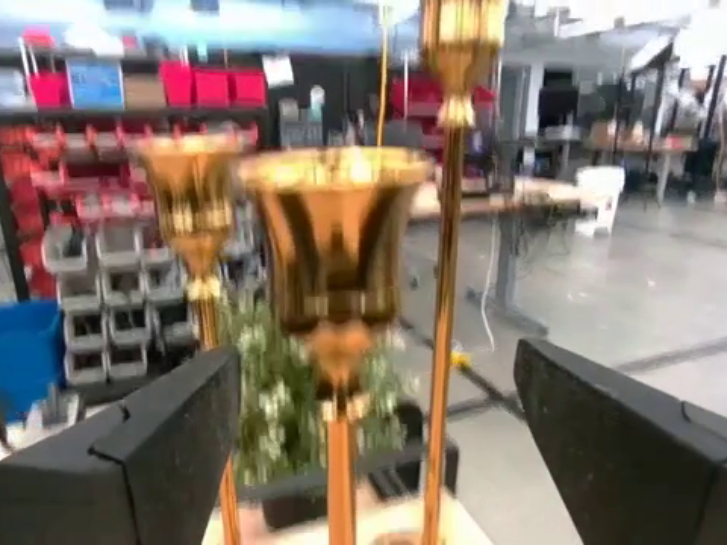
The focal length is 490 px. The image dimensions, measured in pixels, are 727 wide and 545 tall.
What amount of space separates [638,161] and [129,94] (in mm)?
5724

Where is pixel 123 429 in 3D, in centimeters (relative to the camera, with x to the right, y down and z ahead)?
(-3.2, 2.1, 6.3)

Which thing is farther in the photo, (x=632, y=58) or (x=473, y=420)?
(x=632, y=58)

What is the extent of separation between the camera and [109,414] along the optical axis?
2.66 inches

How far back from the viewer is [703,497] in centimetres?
6.1

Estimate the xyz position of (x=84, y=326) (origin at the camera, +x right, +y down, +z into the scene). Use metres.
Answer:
(-1.146, 0.219, 1.919)

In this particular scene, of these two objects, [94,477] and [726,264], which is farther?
[726,264]

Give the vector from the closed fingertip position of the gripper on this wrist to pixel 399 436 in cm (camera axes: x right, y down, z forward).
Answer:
(2.3, 10.5, 26.0)

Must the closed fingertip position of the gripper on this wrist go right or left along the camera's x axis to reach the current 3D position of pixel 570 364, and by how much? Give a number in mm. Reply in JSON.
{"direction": "right", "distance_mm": 34}

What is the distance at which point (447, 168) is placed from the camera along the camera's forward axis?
0.16m

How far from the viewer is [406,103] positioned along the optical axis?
17.064 feet

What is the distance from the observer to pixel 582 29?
543.1 centimetres

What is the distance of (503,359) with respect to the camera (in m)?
2.53

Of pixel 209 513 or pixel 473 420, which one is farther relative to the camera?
pixel 473 420

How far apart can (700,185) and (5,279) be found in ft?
21.64

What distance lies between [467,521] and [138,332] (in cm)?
198.0

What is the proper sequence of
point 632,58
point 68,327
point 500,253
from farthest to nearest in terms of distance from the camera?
point 632,58
point 500,253
point 68,327

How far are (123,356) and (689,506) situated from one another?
7.279 feet

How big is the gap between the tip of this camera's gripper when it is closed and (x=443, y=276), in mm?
68

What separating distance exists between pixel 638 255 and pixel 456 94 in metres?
4.76

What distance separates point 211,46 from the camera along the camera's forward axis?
14.787 feet

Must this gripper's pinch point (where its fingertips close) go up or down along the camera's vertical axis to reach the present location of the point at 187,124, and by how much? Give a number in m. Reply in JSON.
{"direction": "up", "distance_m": 0.607}

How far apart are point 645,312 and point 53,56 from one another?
4.15 metres

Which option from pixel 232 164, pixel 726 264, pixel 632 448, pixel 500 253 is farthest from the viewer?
pixel 726 264

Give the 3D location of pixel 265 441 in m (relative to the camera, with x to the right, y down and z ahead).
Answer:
(-0.066, 0.113, 0.323)

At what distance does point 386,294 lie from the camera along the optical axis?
0.10m

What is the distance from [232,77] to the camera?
1.94m
